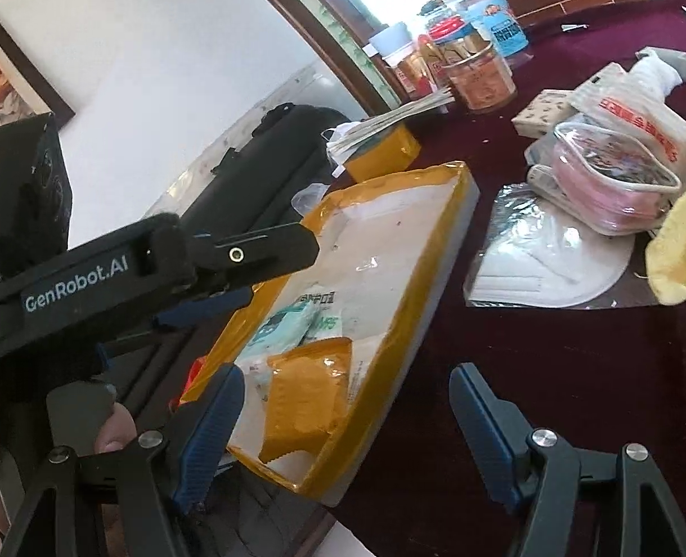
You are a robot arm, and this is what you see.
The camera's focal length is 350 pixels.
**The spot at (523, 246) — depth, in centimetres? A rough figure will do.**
22 cm

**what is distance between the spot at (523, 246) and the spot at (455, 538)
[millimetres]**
188 mm

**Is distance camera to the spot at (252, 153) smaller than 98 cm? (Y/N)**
N

